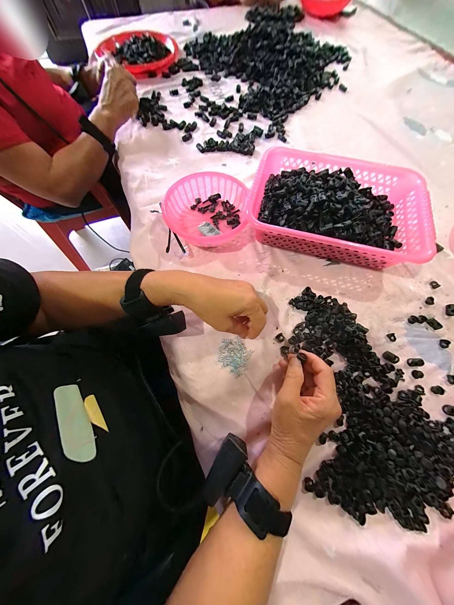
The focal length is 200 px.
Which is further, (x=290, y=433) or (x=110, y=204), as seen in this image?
(x=110, y=204)

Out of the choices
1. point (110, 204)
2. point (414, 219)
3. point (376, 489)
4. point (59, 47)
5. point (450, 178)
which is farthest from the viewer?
point (59, 47)

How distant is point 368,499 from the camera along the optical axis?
25.3 centimetres

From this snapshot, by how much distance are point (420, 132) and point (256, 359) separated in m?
0.775

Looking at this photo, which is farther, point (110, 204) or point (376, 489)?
point (110, 204)

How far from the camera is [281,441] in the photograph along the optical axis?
23.7cm

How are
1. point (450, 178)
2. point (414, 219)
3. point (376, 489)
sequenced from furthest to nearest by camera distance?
1. point (450, 178)
2. point (414, 219)
3. point (376, 489)

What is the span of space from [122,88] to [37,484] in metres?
0.696

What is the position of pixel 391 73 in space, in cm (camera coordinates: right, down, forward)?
(54.2, -75.3, 65.7)

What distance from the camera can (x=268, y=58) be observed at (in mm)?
603

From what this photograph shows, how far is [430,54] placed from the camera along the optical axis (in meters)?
0.686

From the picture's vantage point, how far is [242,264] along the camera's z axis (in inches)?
15.25

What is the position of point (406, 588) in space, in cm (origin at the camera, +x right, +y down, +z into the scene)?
(19.9, 31.9, 22.2)

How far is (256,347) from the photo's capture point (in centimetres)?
32.8

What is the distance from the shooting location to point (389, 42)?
2.421 ft

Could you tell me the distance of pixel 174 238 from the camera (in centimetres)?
40.6

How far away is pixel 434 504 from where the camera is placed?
0.249 m

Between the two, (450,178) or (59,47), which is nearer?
(450,178)

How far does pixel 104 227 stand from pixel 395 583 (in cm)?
134.4

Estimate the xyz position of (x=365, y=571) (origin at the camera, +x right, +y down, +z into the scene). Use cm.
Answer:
(16.1, 31.4, 23.3)

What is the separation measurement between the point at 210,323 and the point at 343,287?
0.269 m

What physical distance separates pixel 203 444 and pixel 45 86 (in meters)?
0.834

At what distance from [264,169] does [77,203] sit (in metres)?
0.459
